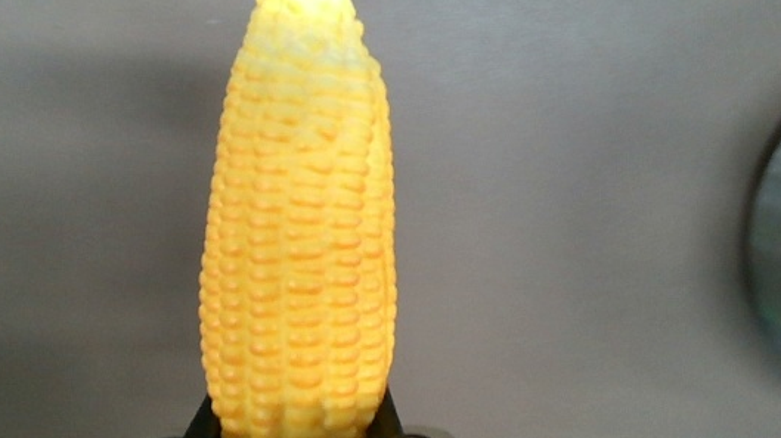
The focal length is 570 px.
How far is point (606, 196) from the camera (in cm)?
31.3
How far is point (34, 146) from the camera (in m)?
0.30
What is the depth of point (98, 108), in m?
0.30
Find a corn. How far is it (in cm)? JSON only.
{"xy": [298, 263], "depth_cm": 12.1}
